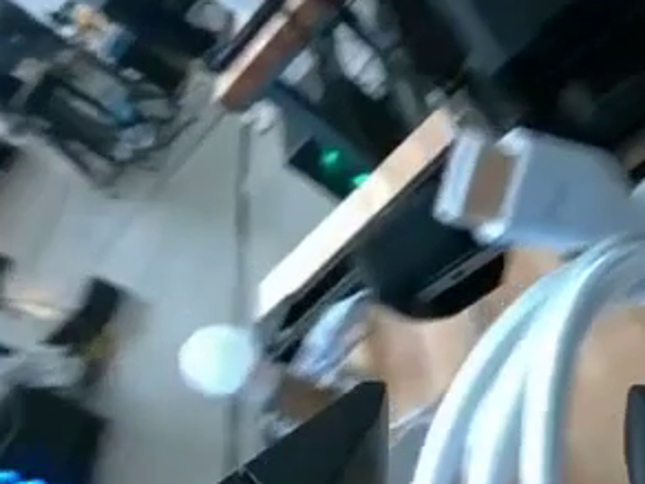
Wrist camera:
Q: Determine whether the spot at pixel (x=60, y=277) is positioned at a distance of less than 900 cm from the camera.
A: Yep.
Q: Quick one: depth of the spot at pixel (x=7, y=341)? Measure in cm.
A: 447.2 cm.
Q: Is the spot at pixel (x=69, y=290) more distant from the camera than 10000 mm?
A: Nope.
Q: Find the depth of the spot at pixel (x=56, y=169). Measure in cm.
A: 588.0 cm.
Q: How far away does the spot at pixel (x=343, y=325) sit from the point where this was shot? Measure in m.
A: 0.687 m.
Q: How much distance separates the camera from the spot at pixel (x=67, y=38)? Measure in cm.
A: 553.3 cm.
